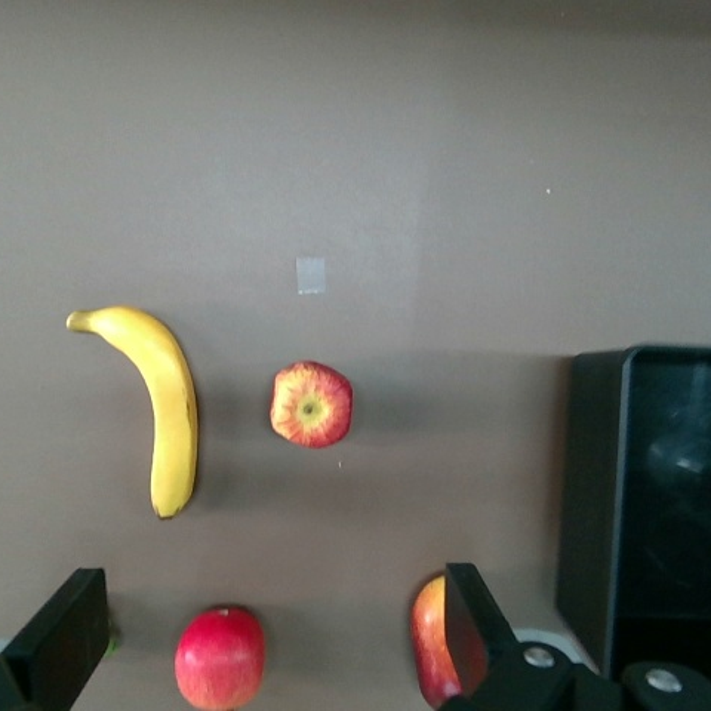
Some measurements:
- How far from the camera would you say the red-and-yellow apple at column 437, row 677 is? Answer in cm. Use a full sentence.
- The range from the camera to the red-and-yellow apple at column 437, row 677 is 47.8 cm.
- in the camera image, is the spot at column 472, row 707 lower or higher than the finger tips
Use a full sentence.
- In the camera image, the spot at column 472, row 707 appears lower than the finger tips.
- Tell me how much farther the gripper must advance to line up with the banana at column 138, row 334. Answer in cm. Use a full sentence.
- The forward offset of the banana from the gripper's fingertips along the gripper's axis is 30.7 cm.
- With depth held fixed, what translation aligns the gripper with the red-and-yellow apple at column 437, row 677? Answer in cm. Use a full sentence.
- Before approaching the red-and-yellow apple at column 437, row 677, the arm must first move 11.2 cm to the right and 22.9 cm down.
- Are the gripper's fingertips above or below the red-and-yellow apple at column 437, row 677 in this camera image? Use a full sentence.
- In the camera image, the gripper's fingertips are above the red-and-yellow apple at column 437, row 677.
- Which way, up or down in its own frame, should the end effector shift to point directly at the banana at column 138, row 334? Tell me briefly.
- The gripper should go up.
